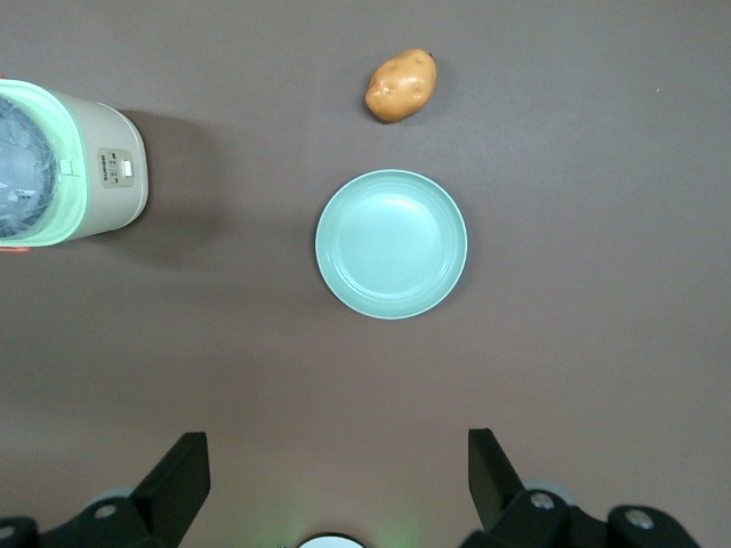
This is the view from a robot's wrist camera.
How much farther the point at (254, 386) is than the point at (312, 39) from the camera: 0.106 m.
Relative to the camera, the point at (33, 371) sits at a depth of 0.659 m.
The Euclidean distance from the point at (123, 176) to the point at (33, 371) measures 0.374 m.
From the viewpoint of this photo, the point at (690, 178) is 0.566 m away.
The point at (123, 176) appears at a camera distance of 0.509 m.
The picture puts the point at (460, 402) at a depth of 0.645 m.
